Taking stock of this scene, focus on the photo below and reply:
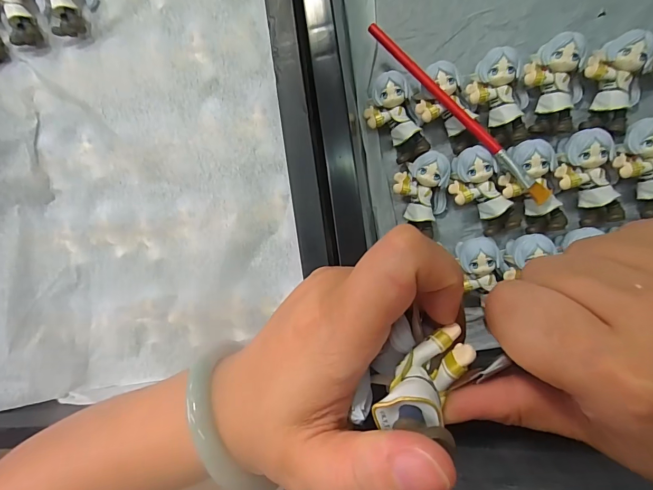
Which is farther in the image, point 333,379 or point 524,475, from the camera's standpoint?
point 524,475

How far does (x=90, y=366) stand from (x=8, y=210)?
142mm

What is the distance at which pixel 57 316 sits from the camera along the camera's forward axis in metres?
0.298

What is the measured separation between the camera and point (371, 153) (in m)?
0.269

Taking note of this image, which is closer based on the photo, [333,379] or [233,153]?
[333,379]

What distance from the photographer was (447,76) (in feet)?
0.816

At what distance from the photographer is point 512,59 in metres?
0.242

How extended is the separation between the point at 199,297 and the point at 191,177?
9.2cm

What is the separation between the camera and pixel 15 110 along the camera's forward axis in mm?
301

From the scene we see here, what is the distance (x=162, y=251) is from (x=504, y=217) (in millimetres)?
261

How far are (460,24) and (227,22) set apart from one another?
0.556ft

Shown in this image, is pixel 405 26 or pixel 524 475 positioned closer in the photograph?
pixel 524 475

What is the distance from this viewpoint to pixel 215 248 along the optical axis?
0.278 metres

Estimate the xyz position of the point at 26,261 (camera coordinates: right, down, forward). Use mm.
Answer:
(-242, 13, 296)

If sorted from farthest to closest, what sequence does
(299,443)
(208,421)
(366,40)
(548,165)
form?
(366,40) > (548,165) > (208,421) > (299,443)

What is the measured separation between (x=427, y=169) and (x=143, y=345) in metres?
0.261

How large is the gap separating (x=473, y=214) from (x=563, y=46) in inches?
4.68

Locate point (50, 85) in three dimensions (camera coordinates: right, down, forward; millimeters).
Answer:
(-223, -128, 296)

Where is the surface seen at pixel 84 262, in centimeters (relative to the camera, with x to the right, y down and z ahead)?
(-20.2, 1.4, 30.6)

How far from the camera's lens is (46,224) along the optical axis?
306 mm

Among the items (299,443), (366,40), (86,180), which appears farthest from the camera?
(86,180)

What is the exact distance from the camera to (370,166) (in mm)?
265

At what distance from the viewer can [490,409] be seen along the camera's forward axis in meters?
0.114
